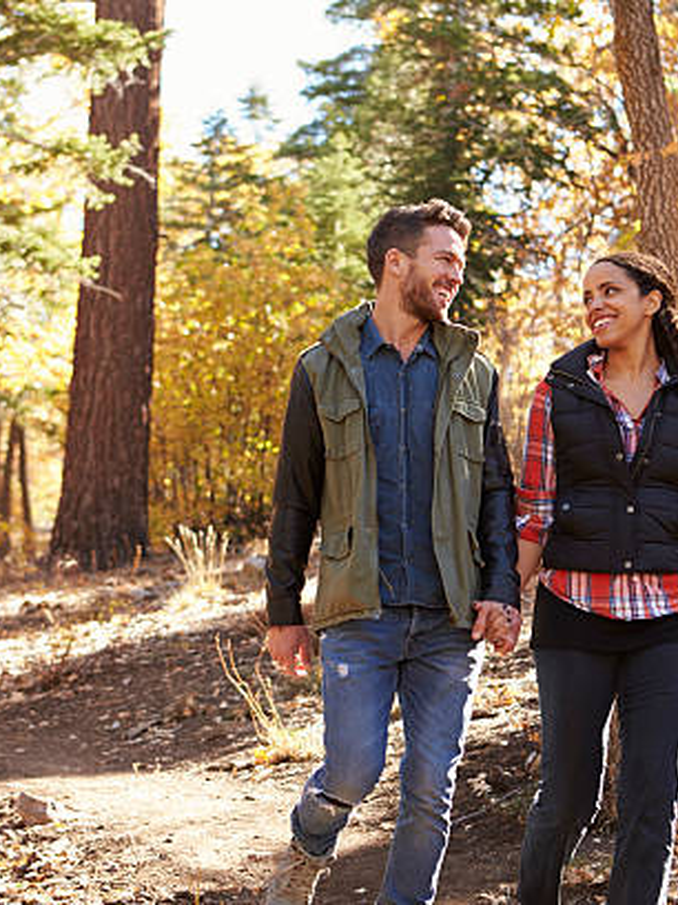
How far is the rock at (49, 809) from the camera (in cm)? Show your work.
Endpoints: (13, 812), (77, 812)
True size ≈ 27.6 cm
Size in pixels = 77 − 13 = 64 px
Focal length ≈ 1350 px
Depth = focal length × true size / size in pixels = 1350 × 27.6 / 64 = 582.2 cm
